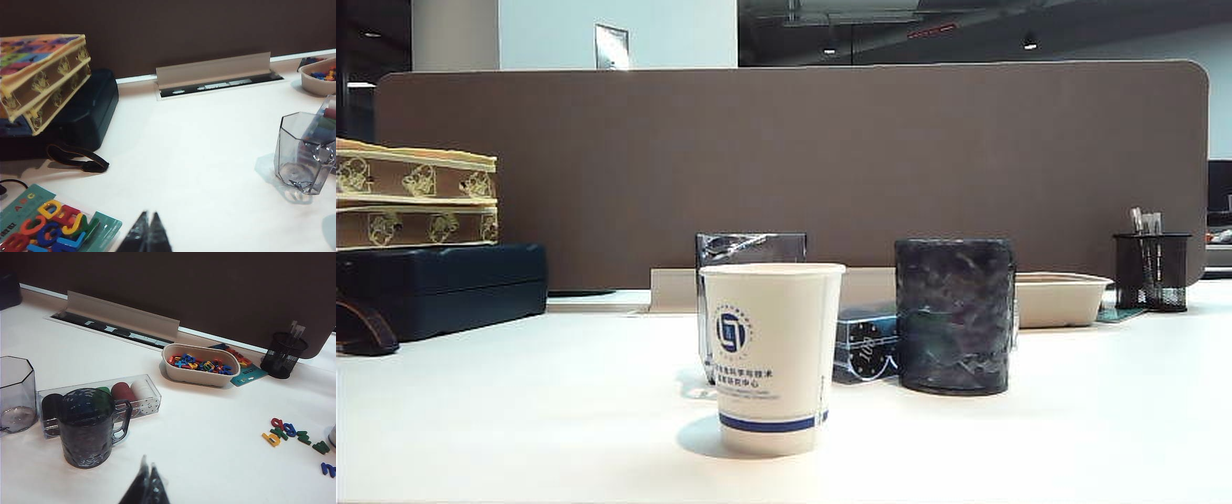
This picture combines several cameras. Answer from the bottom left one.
[INFO] closer: the loose letters near (294, 435) or the dark mug near (90, 427): the dark mug
[INFO] the surface at (81, 458) distance to camera: 35 cm
[INFO] the surface at (32, 347)/the surface at (268, 452) farther from lens: the surface at (32, 347)
[INFO] camera range to the surface at (232, 494): 37 cm
[INFO] depth of the surface at (230, 321): 72 cm
[INFO] the surface at (171, 367) depth from viewpoint: 54 cm
[INFO] the surface at (328, 451) to the loose letters near (294, 435) dist: 7 cm
